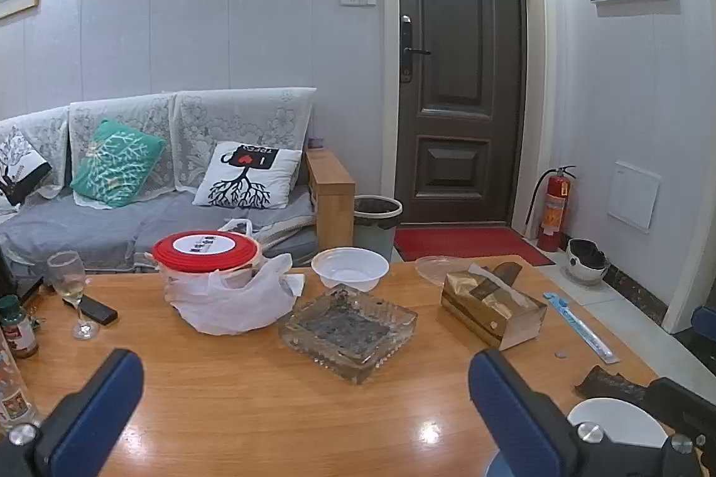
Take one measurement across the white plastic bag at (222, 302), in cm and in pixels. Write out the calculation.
Actual size ~ 17.0 cm
Opposite edges: (179, 312), (289, 287)
Apparent size = sqrt((289 - 179)**2 + (312 - 287)**2) = 113 px
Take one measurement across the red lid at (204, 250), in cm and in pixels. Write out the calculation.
Actual size ~ 16.9 cm
Opposite edges: (152, 253), (257, 249)
Apparent size = sqrt((257 - 152)**2 + (253 - 249)**2) = 105 px
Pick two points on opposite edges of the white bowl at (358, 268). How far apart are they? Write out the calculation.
Actual size ~ 14.4 cm
Opposite edges: (311, 264), (387, 272)
Apparent size = sqrt((387 - 311)**2 + (272 - 264)**2) = 76 px
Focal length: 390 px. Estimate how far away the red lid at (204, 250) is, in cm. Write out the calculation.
Depth = focal length * actual size / apparent size = 390 * 16.9 / 105 = 62.8 cm
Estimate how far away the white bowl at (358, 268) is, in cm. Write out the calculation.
Depth = focal length * actual size / apparent size = 390 * 14.4 / 76 = 73.9 cm
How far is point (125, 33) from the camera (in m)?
1.55
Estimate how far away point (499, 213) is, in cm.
230.5
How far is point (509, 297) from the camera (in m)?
0.52
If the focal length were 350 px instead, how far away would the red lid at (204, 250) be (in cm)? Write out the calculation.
Depth = focal length * actual size / apparent size = 350 * 16.9 / 105 = 56.3 cm
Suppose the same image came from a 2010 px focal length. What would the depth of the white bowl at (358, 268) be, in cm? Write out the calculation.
Depth = focal length * actual size / apparent size = 2010 * 14.4 / 76 = 380.8 cm
